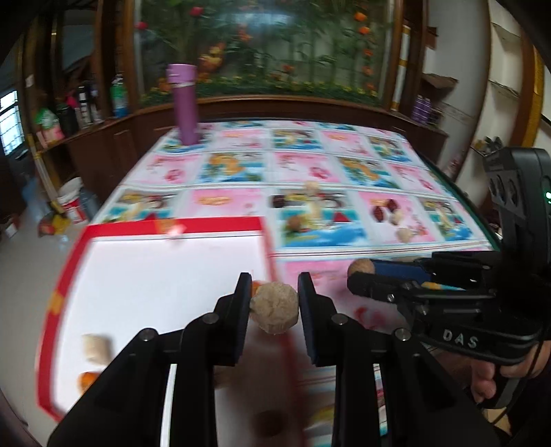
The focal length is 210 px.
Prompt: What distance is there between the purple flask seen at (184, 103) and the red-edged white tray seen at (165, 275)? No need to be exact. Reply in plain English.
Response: Measured point to point, the purple flask seen at (184, 103) and the red-edged white tray seen at (165, 275) are 0.42 metres apart.

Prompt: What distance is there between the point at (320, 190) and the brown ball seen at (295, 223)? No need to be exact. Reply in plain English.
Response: Measured point to point, the point at (320, 190) and the brown ball seen at (295, 223) are 0.10 metres apart.

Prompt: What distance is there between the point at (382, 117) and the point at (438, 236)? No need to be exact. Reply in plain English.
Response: Measured point to point, the point at (382, 117) and the point at (438, 236) are 1.32 metres apart.

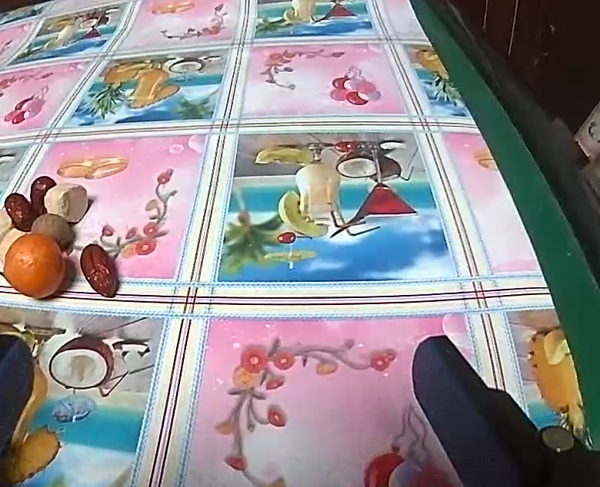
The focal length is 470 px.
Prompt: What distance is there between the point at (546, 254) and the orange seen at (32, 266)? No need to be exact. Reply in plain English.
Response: Measured point to point, the point at (546, 254) and the orange seen at (32, 266) are 0.27 metres apart.

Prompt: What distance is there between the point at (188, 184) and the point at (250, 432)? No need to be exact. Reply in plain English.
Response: Measured point to point, the point at (188, 184) and the point at (250, 432) are 0.16 metres apart.

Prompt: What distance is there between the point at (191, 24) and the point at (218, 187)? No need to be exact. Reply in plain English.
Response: Measured point to point, the point at (191, 24) and the point at (218, 187) are 0.28 metres apart.

